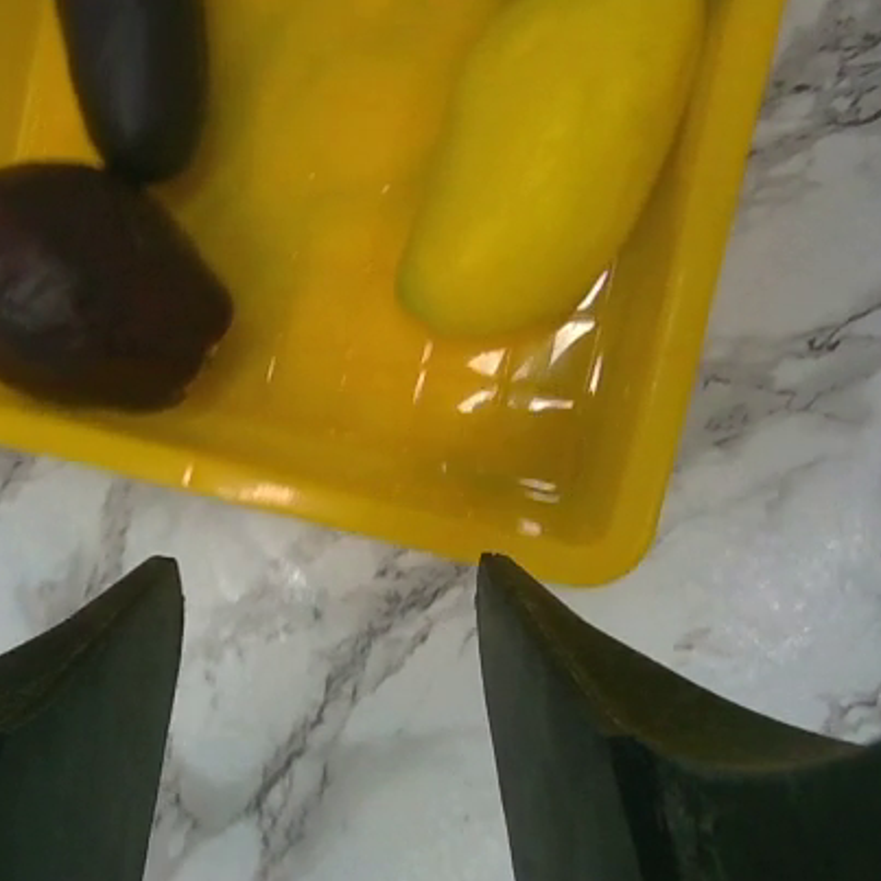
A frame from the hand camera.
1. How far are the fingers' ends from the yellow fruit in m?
0.153 m
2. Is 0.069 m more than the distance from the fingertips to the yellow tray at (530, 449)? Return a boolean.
false
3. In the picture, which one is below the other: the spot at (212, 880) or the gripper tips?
the spot at (212, 880)
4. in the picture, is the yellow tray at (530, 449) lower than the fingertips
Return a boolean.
false
